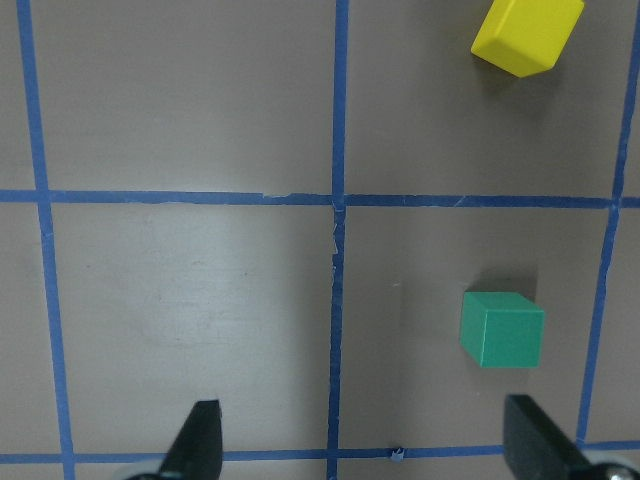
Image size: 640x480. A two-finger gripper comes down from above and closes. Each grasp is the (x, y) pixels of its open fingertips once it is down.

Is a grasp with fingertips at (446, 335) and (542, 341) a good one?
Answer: Yes

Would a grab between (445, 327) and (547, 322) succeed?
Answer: Yes

